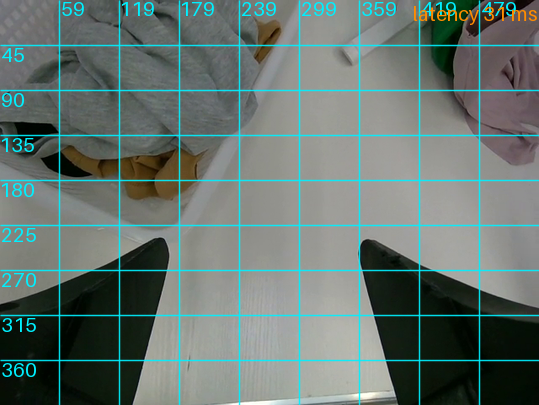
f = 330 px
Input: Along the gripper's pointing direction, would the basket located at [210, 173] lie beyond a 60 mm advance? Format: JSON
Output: {"answer": true}
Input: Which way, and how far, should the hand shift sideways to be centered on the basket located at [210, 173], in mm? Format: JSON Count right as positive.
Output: {"right_mm": -51}
